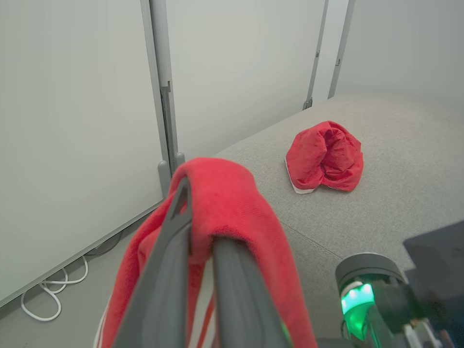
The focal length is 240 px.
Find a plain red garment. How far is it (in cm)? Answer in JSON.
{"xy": [325, 155], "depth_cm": 45.1}
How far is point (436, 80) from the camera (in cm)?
98.6
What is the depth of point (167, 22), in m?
0.653
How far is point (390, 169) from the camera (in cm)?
49.7
